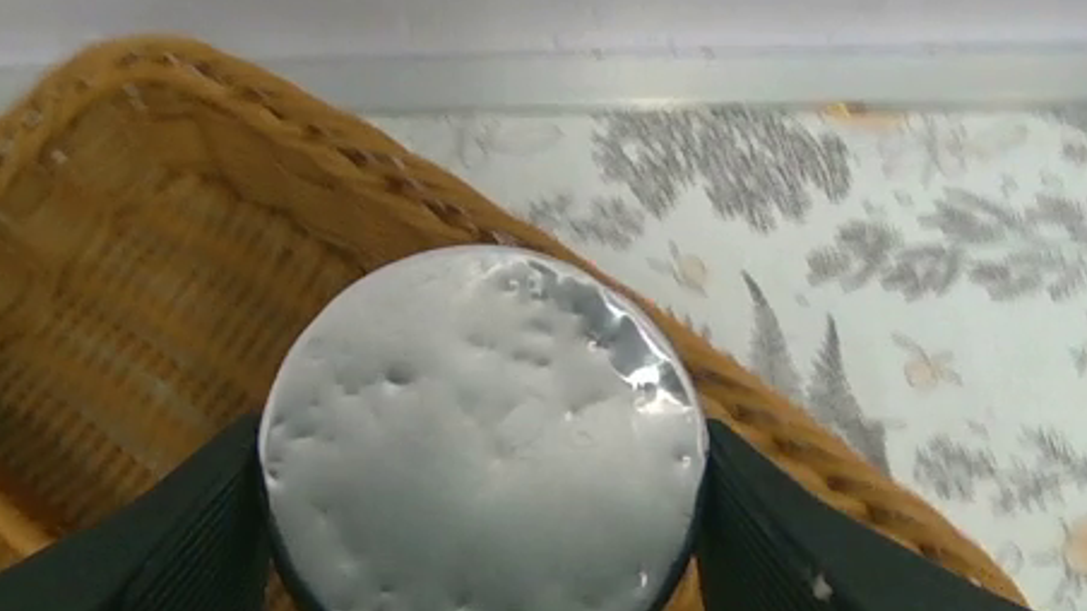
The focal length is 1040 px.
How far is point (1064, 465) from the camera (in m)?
0.292
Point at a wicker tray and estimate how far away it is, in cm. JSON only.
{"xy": [82, 109], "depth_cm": 27.8}
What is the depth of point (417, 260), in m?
0.136
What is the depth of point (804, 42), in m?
0.349
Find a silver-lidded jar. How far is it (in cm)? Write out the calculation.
Pixel: (484, 455)
Endpoints: (287, 359), (673, 590)
Apparent span = sqrt((673 - 287)^2 + (590 - 359)^2) = 450 px
Real span ≈ 5.4 cm
Distance = focal length * real span / apparent span = 1040 * 5.4 / 450 = 12.5 cm
